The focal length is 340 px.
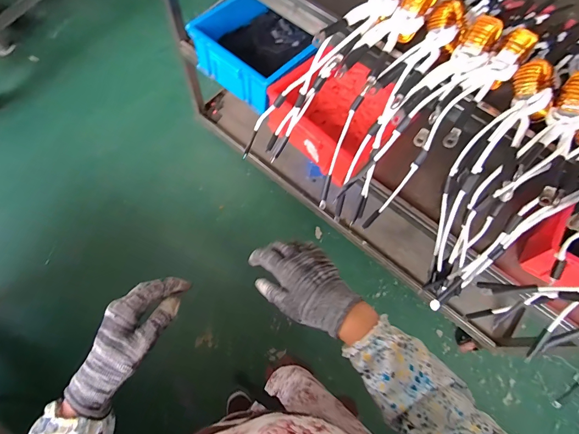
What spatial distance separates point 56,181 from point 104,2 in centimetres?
118.6

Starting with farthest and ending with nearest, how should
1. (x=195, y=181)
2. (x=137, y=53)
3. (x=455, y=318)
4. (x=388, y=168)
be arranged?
1. (x=137, y=53)
2. (x=195, y=181)
3. (x=455, y=318)
4. (x=388, y=168)

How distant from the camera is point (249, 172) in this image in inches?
58.97

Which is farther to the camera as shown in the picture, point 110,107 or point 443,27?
point 110,107

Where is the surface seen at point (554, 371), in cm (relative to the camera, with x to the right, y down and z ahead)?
(94.1, 54.6, 130.7)

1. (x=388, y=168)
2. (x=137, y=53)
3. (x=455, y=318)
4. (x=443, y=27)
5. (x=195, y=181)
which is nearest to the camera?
(x=443, y=27)

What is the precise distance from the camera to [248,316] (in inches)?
54.51

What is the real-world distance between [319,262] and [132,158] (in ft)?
4.57

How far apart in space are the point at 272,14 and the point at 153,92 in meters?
0.78

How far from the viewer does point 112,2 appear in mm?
1942

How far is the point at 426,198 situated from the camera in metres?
0.94

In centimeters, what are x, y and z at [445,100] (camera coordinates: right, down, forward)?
(23.8, -18.2, 53.3)

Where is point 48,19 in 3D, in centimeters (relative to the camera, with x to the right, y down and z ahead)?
(-129.6, -106.0, 173.2)

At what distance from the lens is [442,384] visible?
36.2 cm

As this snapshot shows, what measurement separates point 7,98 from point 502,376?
2.48 m

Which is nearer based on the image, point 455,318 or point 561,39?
point 561,39

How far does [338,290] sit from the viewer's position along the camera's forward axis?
0.40 metres

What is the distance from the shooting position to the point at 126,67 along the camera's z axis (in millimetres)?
1660

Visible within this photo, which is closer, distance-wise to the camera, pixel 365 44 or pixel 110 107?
pixel 365 44

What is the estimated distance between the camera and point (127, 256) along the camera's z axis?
144.7 centimetres

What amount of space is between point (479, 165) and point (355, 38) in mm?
290

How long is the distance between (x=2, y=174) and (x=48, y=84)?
1.721 ft

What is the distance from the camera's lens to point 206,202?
4.886 ft
